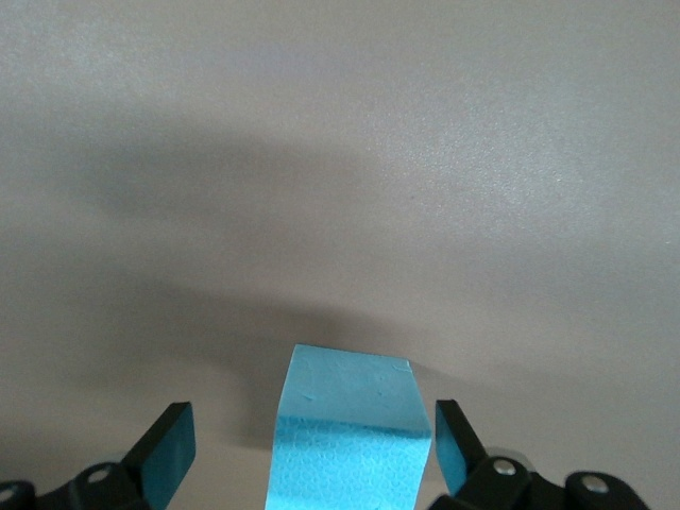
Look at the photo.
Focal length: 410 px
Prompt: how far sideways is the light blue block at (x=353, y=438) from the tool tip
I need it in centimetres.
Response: 1.5 to the right

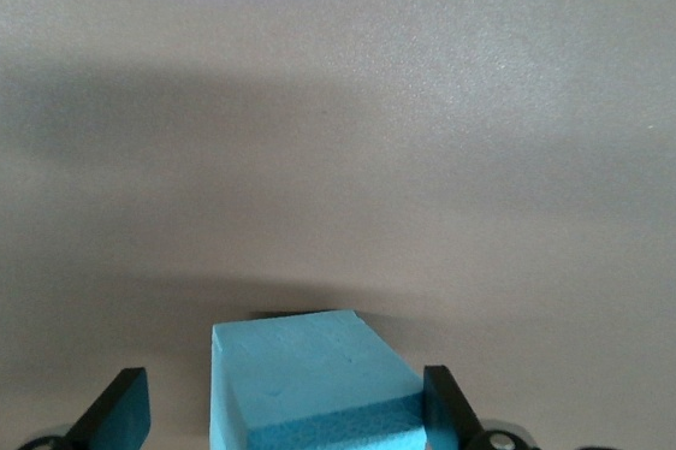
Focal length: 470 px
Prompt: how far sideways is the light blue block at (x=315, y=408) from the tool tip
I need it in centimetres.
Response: 1.0 to the right

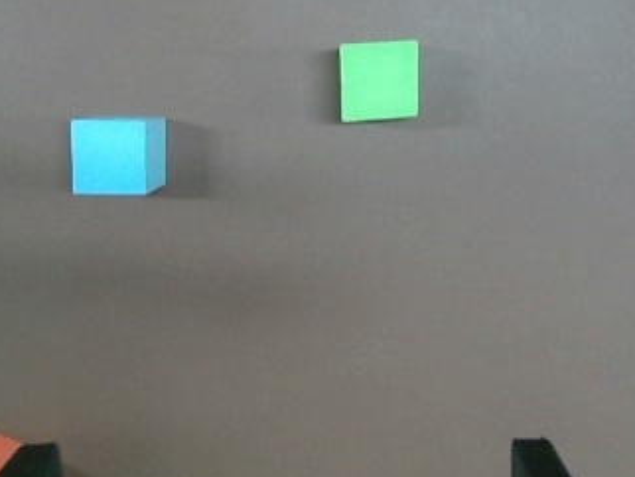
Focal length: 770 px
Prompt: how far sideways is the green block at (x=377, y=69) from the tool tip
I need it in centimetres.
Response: 4.4 to the right

